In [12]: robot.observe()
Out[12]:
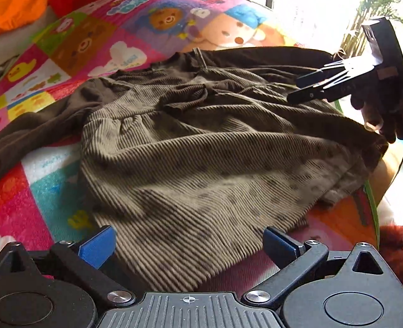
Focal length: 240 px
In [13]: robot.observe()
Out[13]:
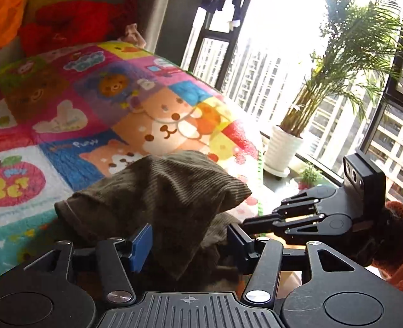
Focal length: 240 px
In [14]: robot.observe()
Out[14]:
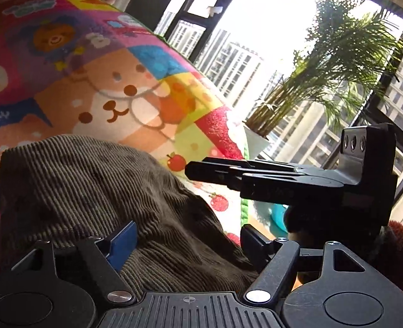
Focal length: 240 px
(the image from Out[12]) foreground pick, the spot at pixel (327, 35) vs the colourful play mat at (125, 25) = colourful play mat at (125, 25)
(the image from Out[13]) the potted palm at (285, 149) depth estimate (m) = 1.976
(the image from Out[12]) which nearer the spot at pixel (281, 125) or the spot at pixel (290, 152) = spot at pixel (290, 152)
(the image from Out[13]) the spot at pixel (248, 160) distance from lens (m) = 0.555
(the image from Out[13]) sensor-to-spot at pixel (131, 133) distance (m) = 0.547
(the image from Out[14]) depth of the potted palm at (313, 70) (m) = 1.599
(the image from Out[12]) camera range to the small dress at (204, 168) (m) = 0.226
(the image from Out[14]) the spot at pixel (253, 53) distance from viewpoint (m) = 2.293
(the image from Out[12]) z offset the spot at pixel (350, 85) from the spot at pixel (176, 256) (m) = 0.081
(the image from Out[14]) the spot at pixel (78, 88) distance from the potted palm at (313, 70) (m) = 1.774
